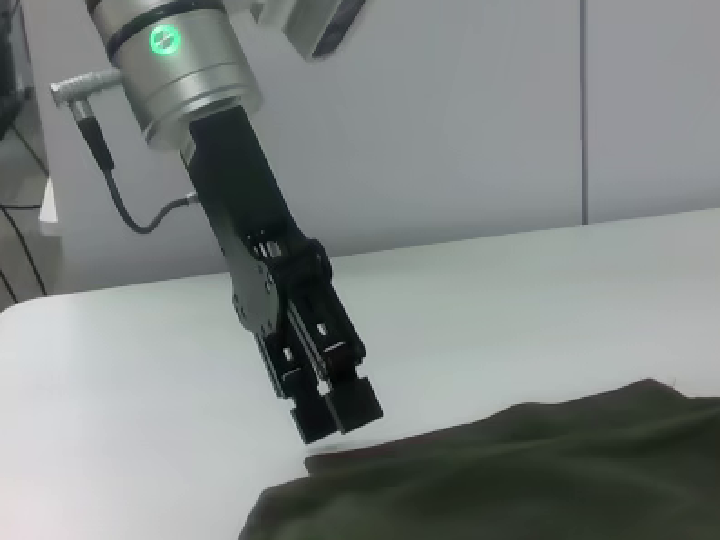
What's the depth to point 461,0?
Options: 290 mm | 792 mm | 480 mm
792 mm
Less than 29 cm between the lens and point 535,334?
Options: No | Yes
No
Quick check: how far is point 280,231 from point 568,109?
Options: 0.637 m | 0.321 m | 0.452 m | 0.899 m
0.452 m
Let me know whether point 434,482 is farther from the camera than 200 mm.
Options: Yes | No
Yes
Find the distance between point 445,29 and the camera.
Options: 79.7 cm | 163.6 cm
79.7 cm
